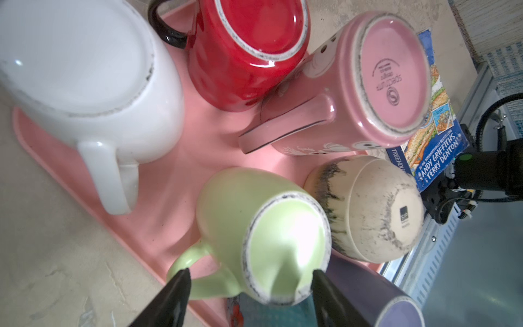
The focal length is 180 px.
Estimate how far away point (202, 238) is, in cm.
13.6
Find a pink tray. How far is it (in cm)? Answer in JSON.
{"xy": [155, 232], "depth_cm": 16.7}
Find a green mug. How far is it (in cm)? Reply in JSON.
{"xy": [262, 221], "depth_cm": 9.4}
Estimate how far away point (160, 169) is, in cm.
17.1
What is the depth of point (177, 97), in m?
0.110
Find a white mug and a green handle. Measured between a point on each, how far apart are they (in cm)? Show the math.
White mug: pixel (90, 76), depth ≈ 7.1 cm
Green handle: pixel (216, 285), depth ≈ 10.7 cm
Difference across the image ≈ 10.8 cm
Depth difference = 10.7 - 7.1 = 3.6 cm
Total distance = √(difference across the image² + depth difference²) = √(10.8² + 3.6²) = 11.4 cm
